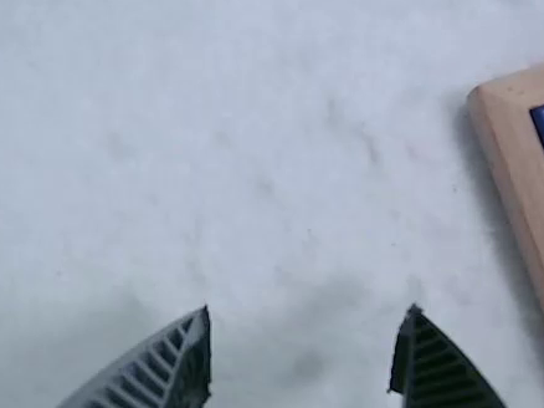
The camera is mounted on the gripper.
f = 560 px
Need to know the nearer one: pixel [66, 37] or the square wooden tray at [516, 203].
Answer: the square wooden tray at [516, 203]
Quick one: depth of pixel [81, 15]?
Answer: about 168 mm
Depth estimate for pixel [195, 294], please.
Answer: about 150 mm
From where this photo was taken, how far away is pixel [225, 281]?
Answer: about 150 mm
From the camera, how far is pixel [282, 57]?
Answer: about 161 mm
